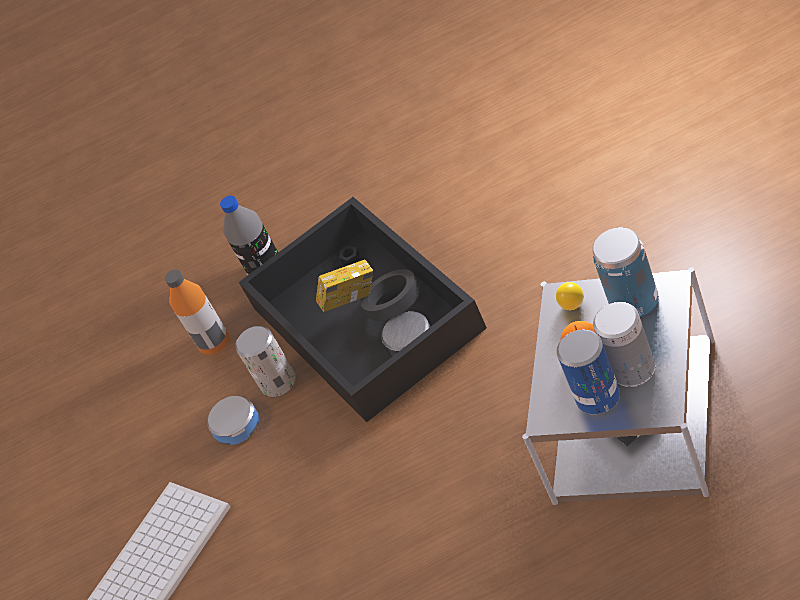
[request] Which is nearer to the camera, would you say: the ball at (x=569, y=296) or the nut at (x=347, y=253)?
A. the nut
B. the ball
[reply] B.
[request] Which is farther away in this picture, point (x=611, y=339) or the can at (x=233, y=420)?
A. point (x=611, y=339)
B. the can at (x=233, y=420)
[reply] B.
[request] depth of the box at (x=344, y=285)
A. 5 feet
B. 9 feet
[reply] B.
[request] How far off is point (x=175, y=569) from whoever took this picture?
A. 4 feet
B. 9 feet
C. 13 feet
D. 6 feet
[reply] B.
